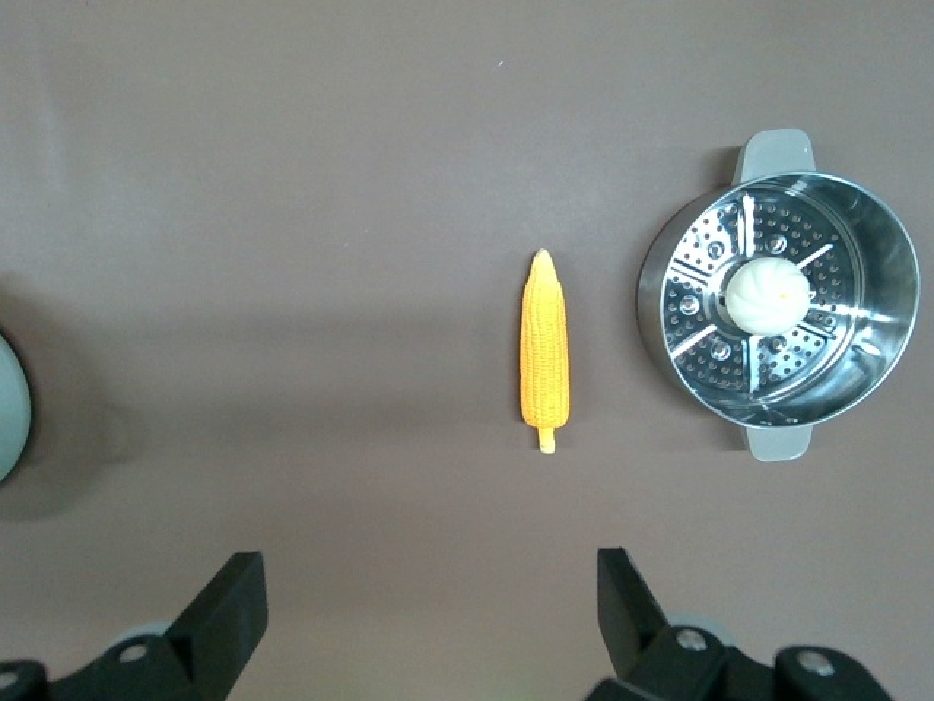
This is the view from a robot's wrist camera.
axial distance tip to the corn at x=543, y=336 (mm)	404
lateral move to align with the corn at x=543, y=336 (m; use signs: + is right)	0.087
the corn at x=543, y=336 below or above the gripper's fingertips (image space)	above
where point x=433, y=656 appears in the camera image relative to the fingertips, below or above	below
